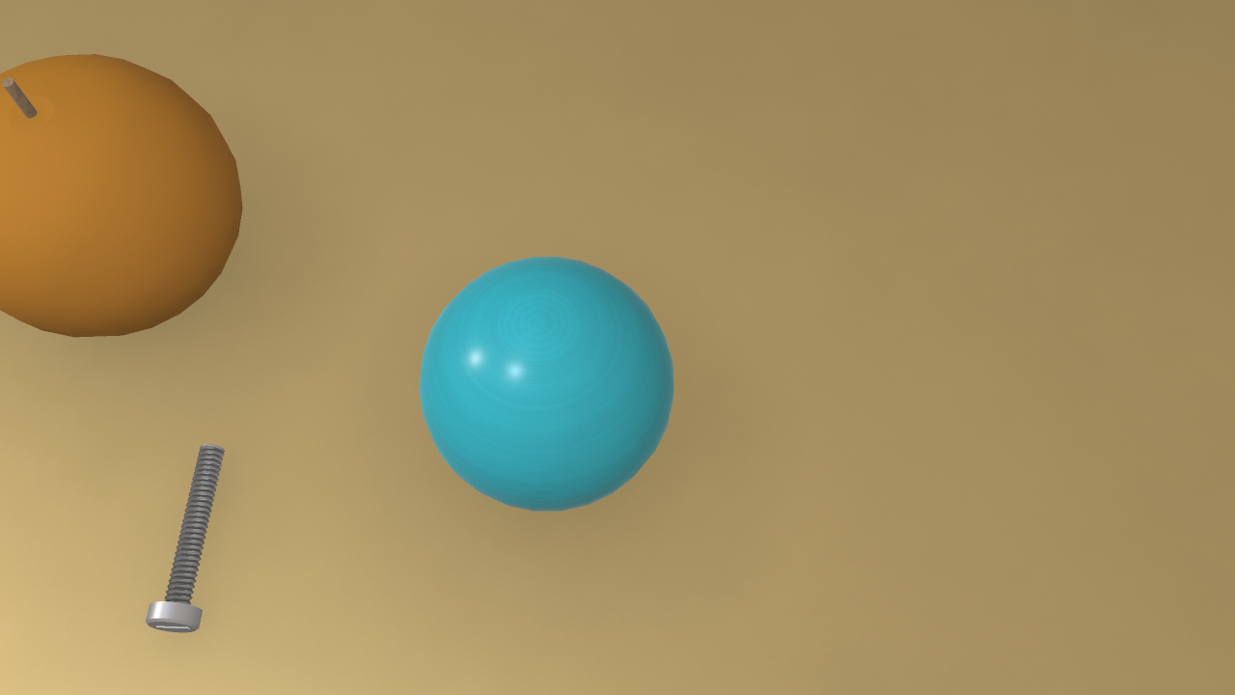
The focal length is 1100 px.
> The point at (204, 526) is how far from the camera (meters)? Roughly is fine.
0.26 m
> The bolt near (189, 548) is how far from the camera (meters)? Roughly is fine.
0.25 m
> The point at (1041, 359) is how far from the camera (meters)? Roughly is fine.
0.28 m
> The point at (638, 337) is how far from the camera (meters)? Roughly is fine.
0.23 m
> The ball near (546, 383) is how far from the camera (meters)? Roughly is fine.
0.22 m
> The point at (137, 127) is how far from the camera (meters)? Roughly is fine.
0.25 m
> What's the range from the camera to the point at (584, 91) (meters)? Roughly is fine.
0.32 m
